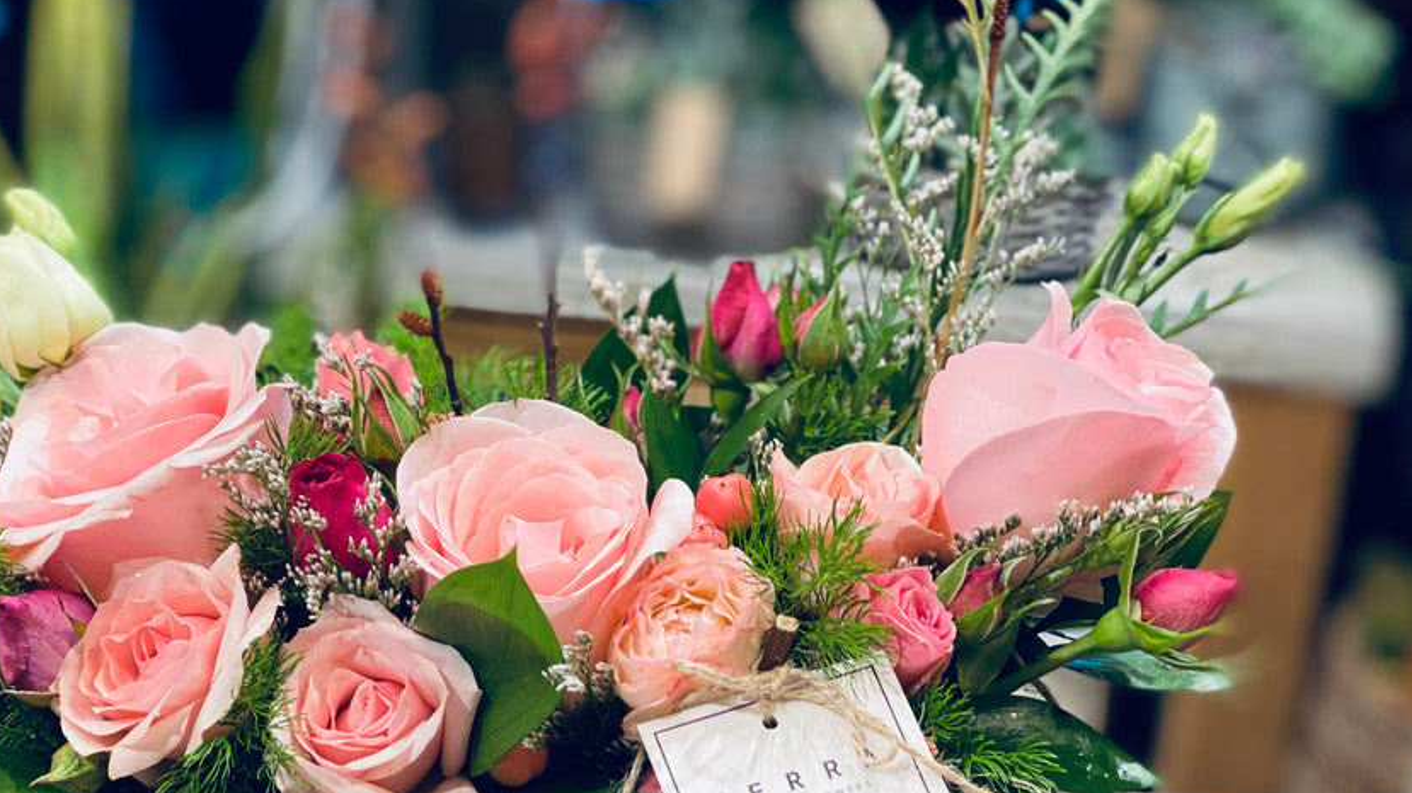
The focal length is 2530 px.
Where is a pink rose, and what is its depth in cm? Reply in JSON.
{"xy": [1070, 421], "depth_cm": 57.1}
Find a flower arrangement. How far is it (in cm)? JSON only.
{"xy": [544, 548], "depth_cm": 56.7}
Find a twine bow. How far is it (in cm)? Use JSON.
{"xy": [864, 744], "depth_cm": 57.5}
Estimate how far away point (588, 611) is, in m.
0.574
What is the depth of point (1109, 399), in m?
0.569
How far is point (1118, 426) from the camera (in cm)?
57.2
